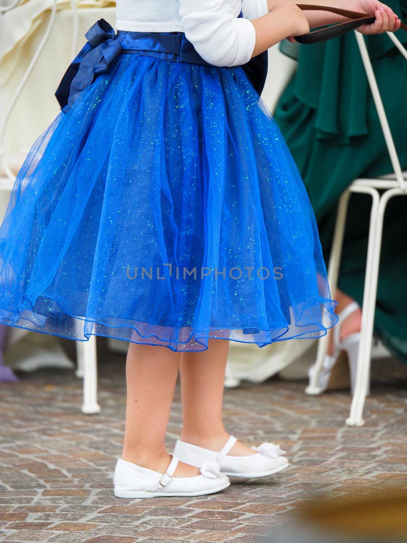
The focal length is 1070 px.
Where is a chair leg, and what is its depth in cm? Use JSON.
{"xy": [367, 311], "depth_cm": 210.3}
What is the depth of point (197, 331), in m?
1.53
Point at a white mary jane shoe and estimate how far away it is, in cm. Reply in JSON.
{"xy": [165, 482], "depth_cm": 165.4}
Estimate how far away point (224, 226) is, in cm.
158.1
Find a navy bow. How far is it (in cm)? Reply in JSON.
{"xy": [89, 62], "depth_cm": 168.0}
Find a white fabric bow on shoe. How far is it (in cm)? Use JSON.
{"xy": [270, 450], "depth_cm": 173.5}
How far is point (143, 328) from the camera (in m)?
1.55
